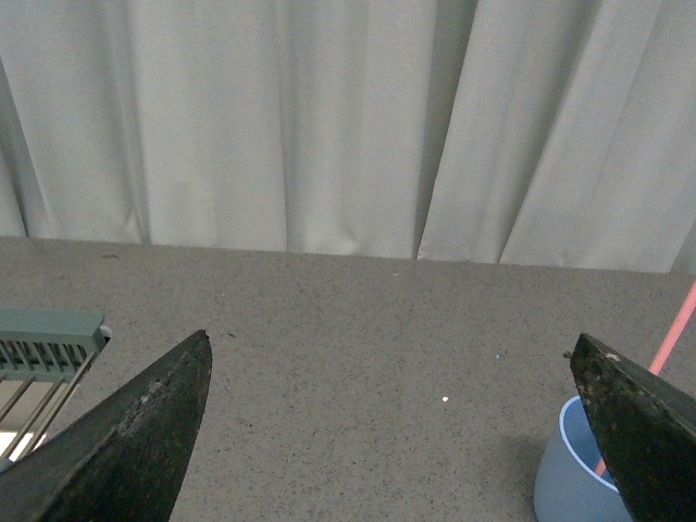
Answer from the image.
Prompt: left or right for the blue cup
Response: Right

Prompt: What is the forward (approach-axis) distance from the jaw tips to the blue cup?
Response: 0.096 m

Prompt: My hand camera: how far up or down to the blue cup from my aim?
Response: 0.206 m down

